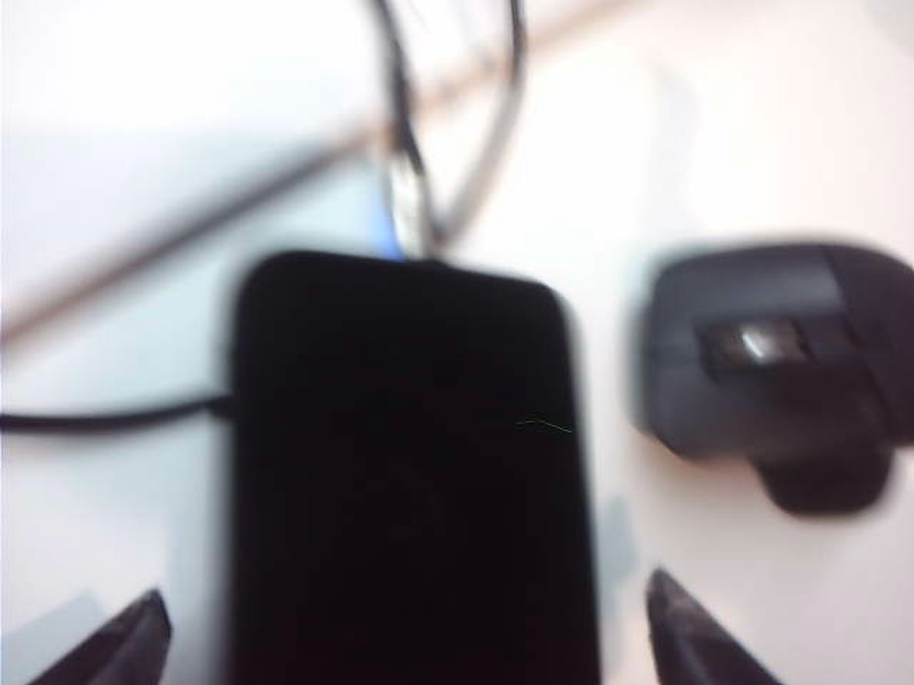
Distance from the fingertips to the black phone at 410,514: 4 cm.
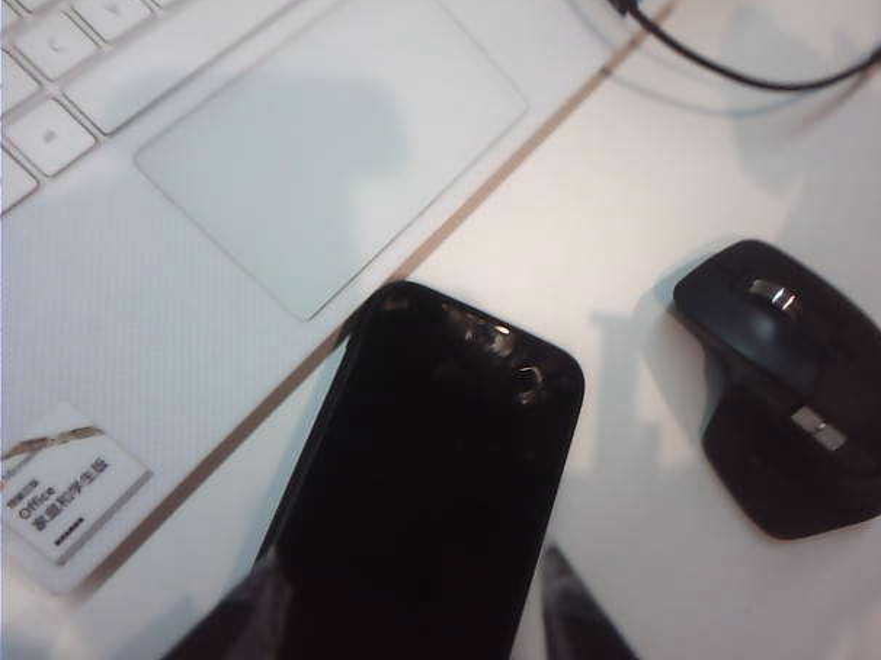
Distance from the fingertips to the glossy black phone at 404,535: 11 cm.
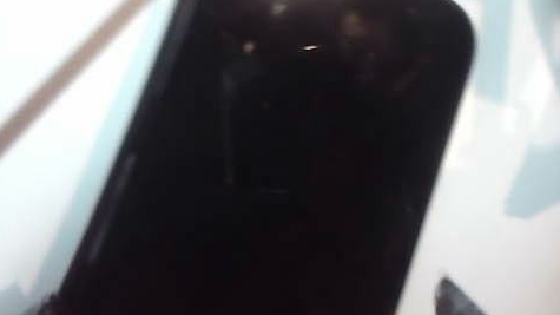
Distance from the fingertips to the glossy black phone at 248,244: 3 cm.
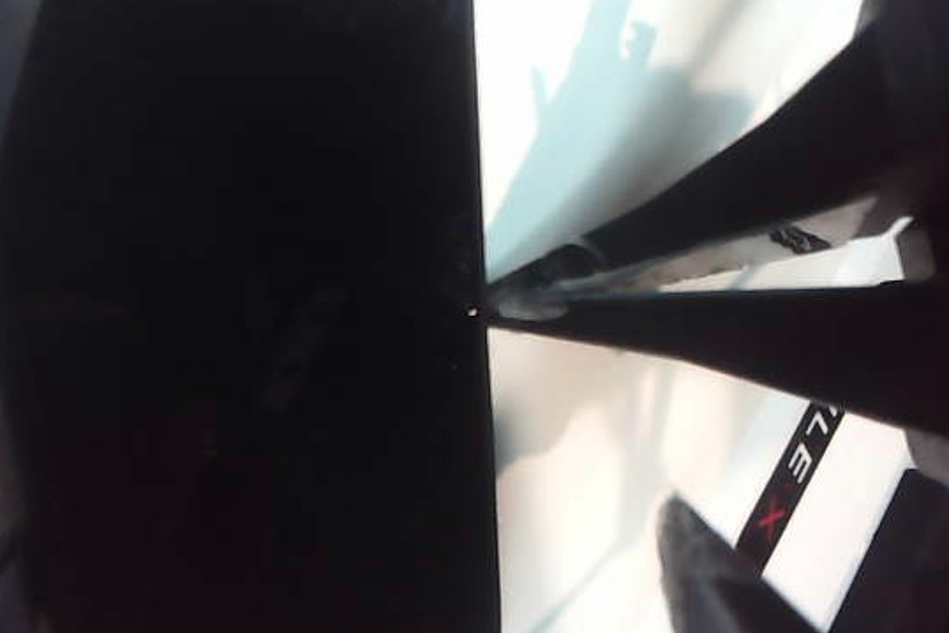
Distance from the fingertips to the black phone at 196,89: 6 cm.
